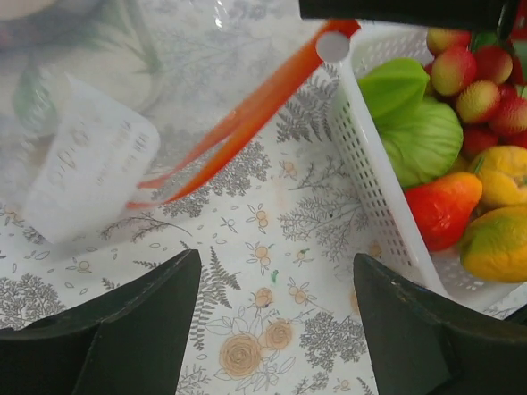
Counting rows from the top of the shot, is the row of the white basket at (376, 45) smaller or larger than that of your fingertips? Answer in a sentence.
The row number is smaller for the white basket at (376, 45).
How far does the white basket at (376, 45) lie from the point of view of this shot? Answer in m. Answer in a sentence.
The white basket at (376, 45) has a depth from the camera of 0.306 meters.
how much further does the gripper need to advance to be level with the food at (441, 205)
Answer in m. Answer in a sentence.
The food at (441, 205) lies ahead of the gripper tips, along the gripper axis, by 0.118 meters.
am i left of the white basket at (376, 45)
yes
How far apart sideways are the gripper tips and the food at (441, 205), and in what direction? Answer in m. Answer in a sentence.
With respect to the gripper tips, the lateral displacement of the food at (441, 205) is 0.140 meters right.
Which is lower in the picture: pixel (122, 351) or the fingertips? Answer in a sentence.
Pixel (122, 351) is lower in the picture.
